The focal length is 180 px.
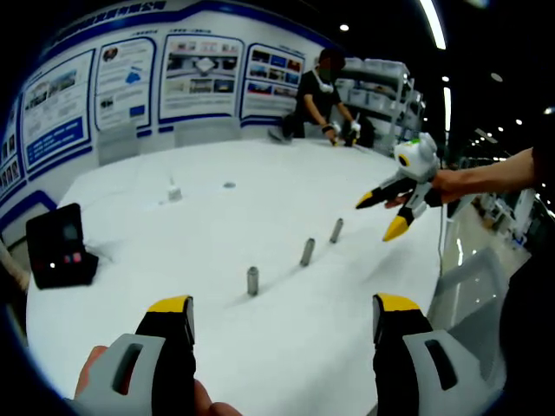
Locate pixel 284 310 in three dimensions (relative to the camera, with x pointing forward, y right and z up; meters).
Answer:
(0.240, 0.005, -0.142)

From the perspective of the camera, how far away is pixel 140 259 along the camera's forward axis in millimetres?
260

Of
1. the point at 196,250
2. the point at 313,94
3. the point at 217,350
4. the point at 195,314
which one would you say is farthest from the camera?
the point at 313,94

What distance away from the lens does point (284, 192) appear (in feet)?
1.786

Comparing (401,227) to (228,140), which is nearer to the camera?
(401,227)

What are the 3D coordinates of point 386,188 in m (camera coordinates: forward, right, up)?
(0.317, 0.208, 0.047)

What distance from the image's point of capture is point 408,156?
0.806 ft

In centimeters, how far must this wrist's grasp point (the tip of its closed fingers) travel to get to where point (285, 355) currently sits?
14.0

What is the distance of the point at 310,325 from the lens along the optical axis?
22.3 cm

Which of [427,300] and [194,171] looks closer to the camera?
[427,300]

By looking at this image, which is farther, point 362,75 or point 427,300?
point 362,75

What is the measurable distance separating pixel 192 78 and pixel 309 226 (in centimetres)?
206.7

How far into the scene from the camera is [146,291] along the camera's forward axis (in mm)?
214

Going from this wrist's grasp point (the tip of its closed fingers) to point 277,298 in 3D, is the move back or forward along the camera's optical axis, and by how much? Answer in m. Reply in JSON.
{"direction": "forward", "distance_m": 0.141}

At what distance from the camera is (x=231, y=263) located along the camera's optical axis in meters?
0.299

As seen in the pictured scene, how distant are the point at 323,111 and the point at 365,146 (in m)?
1.042

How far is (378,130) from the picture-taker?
203.1 cm

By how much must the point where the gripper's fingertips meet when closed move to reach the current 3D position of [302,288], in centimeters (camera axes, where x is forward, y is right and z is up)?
(16.1, 3.1, -6.3)

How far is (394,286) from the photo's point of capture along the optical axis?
0.288m

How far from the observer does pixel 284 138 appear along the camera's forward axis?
1.082 meters

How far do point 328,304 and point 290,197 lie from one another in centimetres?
33.3

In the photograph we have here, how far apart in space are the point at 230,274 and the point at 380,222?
428mm

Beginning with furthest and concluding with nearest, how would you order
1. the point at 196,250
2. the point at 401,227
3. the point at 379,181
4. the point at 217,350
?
the point at 379,181, the point at 196,250, the point at 401,227, the point at 217,350

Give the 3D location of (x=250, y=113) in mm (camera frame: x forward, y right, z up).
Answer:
(2147, -397, 1305)

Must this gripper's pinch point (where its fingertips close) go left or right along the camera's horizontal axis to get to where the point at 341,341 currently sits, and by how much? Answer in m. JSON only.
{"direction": "right", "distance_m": 0.081}

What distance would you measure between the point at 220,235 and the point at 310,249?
0.179 meters

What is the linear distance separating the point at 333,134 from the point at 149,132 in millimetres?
1845
